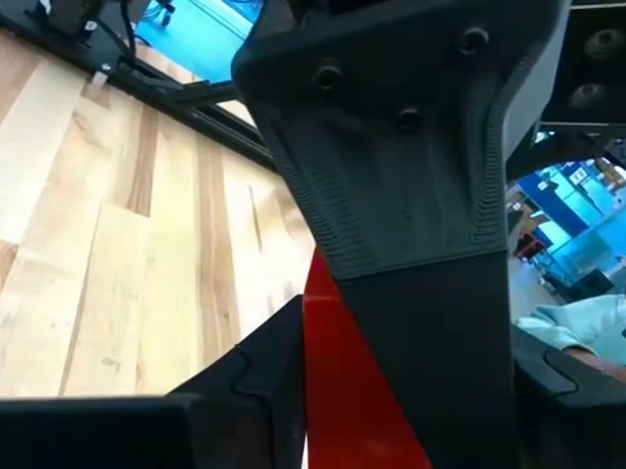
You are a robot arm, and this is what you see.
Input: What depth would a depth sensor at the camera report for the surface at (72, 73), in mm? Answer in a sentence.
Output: In this image, the depth of the surface at (72, 73) is roughly 501 mm.
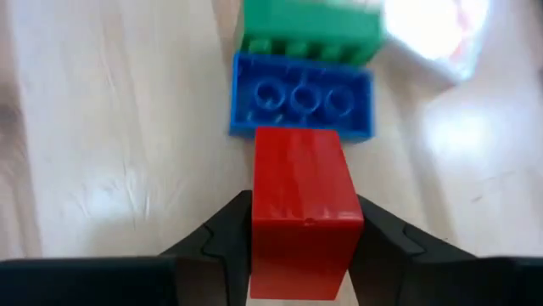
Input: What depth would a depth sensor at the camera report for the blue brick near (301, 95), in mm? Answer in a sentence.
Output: In this image, the depth of the blue brick near (301, 95) is roughly 123 mm.
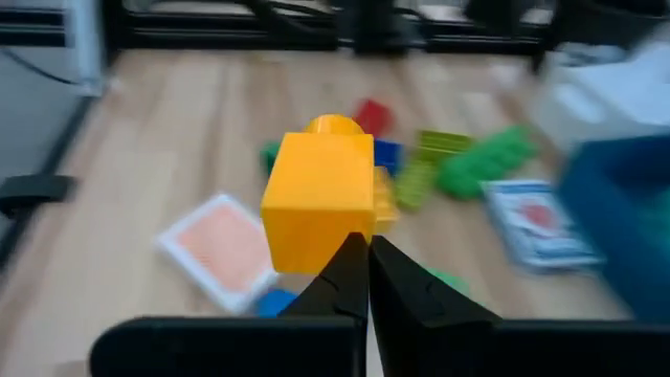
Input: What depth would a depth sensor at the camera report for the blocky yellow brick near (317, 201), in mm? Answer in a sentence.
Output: In this image, the depth of the blocky yellow brick near (317, 201) is roughly 104 mm.
